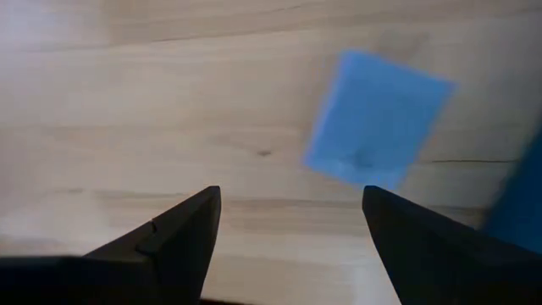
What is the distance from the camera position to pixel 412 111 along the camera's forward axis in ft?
0.36

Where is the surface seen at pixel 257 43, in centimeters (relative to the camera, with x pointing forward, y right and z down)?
(14.0, -0.7, -5.4)

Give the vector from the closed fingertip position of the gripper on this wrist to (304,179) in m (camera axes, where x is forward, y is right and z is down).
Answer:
(0.051, 0.009, -0.002)

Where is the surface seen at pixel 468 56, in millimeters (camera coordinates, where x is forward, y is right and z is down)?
(123, 90, -42)

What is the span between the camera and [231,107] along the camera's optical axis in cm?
15.4

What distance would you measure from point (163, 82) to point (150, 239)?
0.12 meters

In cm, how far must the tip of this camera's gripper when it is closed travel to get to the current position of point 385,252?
3.7

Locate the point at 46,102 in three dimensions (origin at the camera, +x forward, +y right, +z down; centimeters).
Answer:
(17.8, -14.6, -3.1)

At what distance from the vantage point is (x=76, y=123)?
17.9cm

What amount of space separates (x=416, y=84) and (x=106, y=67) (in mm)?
164

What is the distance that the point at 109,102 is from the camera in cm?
16.9

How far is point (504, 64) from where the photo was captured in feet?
0.40

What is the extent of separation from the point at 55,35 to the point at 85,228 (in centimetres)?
13.9

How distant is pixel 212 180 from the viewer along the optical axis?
17.3 cm

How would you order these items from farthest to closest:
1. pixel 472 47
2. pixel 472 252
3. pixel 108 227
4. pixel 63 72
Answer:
pixel 108 227
pixel 63 72
pixel 472 47
pixel 472 252

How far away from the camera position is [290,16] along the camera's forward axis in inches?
5.21

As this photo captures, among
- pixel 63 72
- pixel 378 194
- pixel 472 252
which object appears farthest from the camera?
pixel 63 72

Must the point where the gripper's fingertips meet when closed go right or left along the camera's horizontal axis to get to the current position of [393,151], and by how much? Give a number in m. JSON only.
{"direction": "right", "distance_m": 0.042}

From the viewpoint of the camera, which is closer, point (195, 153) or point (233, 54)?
point (233, 54)

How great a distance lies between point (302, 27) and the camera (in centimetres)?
13.3

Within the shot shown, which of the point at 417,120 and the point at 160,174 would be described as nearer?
the point at 417,120

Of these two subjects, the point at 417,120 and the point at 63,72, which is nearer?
the point at 417,120

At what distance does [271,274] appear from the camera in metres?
0.19

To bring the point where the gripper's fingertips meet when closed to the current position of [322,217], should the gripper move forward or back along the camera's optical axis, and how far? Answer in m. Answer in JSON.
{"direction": "forward", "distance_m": 0.058}

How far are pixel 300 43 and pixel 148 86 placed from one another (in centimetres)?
9.0

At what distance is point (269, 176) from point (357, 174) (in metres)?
0.06

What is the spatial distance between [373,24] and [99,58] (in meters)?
0.15
